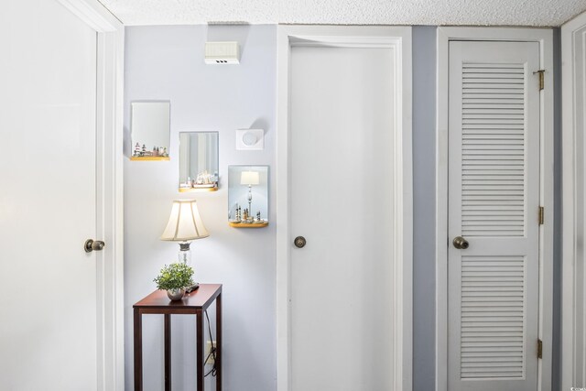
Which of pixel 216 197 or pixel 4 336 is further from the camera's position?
pixel 216 197

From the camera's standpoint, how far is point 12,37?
47.9 inches

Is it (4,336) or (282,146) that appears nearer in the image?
(4,336)

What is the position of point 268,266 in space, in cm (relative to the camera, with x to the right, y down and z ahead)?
(-14, 39, 183)

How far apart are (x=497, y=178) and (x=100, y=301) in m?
2.27

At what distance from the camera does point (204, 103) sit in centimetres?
184

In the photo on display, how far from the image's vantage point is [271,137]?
1835 mm

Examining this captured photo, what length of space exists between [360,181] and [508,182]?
83cm

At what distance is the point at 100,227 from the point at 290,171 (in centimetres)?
105

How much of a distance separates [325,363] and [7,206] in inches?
66.0

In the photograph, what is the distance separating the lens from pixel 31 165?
1.31m

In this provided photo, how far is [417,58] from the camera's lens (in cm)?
184

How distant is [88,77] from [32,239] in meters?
0.85

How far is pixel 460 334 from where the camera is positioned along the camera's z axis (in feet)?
6.07

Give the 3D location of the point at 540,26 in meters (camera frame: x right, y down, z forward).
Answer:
(1.38, -0.94, 1.83)

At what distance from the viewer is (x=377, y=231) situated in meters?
1.89

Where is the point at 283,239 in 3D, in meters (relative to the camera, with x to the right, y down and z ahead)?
(-0.05, 0.24, 1.80)

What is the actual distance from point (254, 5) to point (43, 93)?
1033 millimetres

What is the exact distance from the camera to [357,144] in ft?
6.19

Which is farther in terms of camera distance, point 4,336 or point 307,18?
point 307,18

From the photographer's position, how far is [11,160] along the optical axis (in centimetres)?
121
